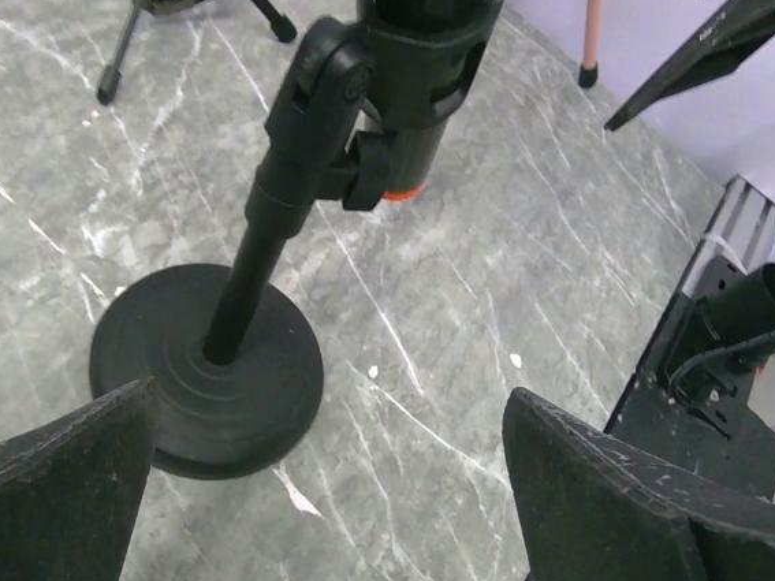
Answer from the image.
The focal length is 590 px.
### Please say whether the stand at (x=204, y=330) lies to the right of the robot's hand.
no

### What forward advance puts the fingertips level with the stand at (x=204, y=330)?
approx. 101 mm

